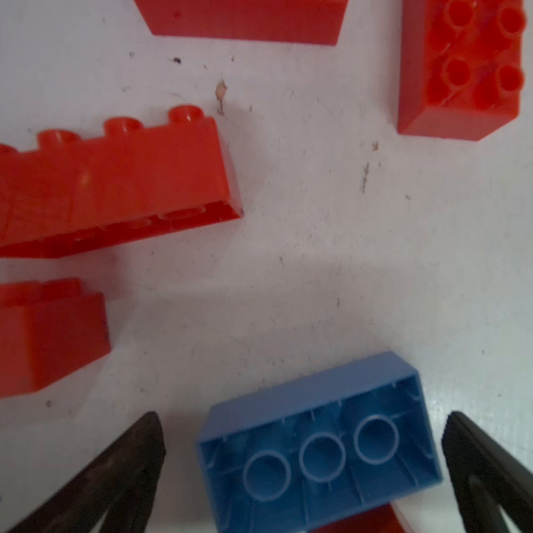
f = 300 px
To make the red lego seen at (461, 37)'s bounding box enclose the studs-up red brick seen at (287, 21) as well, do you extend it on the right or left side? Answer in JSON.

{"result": "left"}

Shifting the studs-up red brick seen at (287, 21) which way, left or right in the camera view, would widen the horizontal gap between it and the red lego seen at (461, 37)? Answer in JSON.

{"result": "left"}

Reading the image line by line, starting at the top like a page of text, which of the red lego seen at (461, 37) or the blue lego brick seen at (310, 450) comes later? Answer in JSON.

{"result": "the blue lego brick"}

